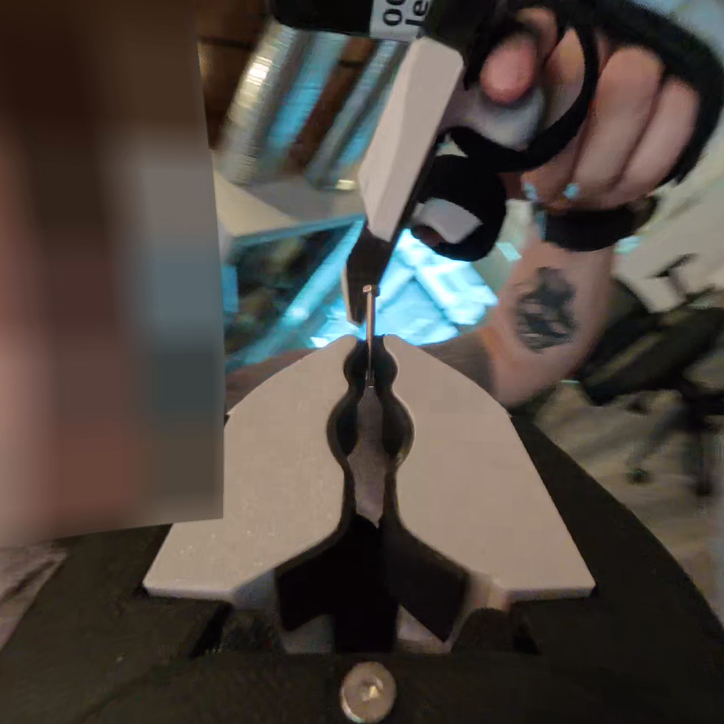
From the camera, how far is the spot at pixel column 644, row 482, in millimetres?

2000 mm

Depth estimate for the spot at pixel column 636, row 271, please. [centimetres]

447.6 cm

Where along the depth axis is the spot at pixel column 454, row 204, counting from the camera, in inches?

7.6 in

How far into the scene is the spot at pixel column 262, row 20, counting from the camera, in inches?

117.0 in

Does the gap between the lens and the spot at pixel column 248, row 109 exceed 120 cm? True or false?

true

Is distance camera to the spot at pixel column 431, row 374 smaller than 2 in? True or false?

false

